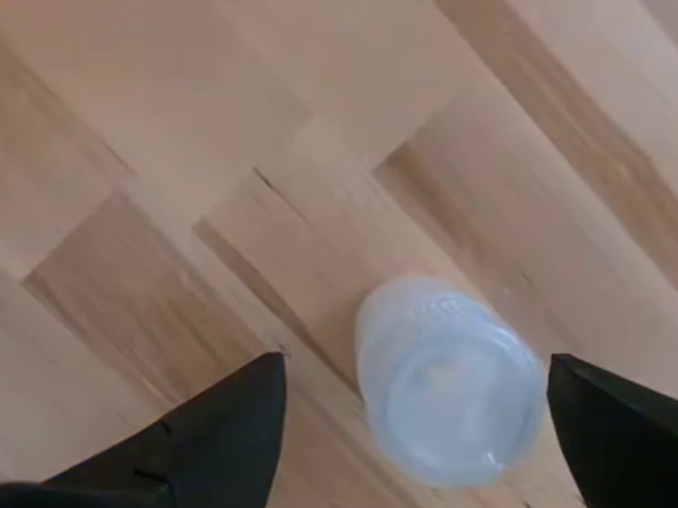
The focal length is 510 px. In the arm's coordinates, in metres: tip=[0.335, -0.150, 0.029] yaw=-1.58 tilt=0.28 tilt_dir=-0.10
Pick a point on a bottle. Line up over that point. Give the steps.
Bottle: pixel (450, 369)
Going straight down, the gripper lands at: (423, 372)
Gap right in the image ≈ 0.001 m
Gap up in the image ≈ 0.006 m
Image right, in the arm's axes = (cos(yaw), sin(yaw)) = (cos(-1.58), sin(-1.58)) = (-0.009, -1.000)
Image up, in the arm's axes = (-sin(yaw), cos(yaw)) = (1.000, -0.009)
Move = gap right × image right + gap up × image up = 0.001 × (-0.009, -1.000) + 0.006 × (1.000, -0.009) = (0.006, -0.001) m
Goal = tip + move = (0.335, -0.150) + (0.006, -0.001) = (0.341, -0.151) m
Distance to move = √(0.006² + (-0.001)²) = 0.006 m
Lined up already (within 0.02 m)? 0.006 < 0.02, so yes
